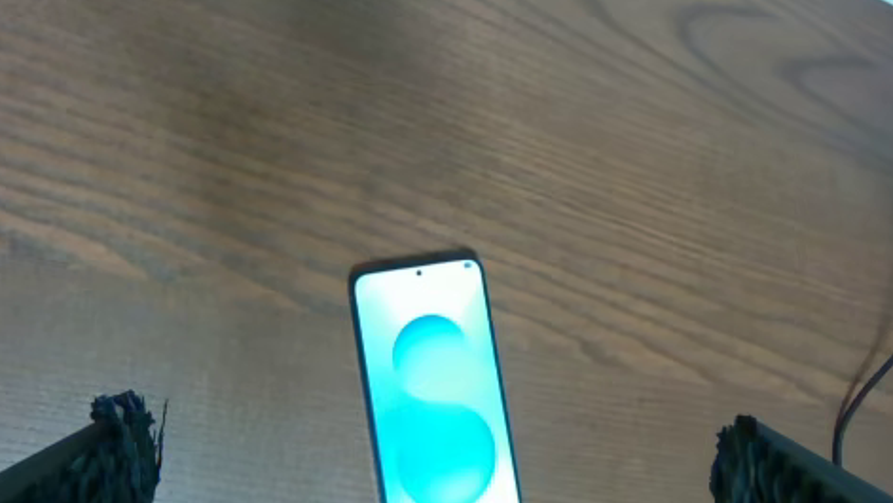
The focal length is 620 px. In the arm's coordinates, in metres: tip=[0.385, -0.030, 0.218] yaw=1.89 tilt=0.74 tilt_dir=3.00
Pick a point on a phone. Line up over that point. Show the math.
Phone: at (419, 297)
Going straight down, the gripper lands at: (258, 389)
Error right in the picture ≈ 0.079 m
Error up in the picture ≈ 0.048 m
Picture right, in the arm's axes = (cos(yaw), sin(yaw)) = (cos(1.89), sin(1.89)) = (-0.314, 0.949)
Picture up, in the arm's axes = (-sin(yaw), cos(yaw)) = (-0.949, -0.314)
Move = error right × picture right + error up × picture up = 0.079 × (-0.314, 0.949) + 0.048 × (-0.949, -0.314) = (-0.070, 0.060) m
New position = tip + move = (0.385, -0.030) + (-0.070, 0.060) = (0.315, 0.030) m
Distance to move = √((-0.070)² + 0.060²) = 0.092 m
Lined up already (within 0.02 m)? 0.092 ≥ 0.02, so no
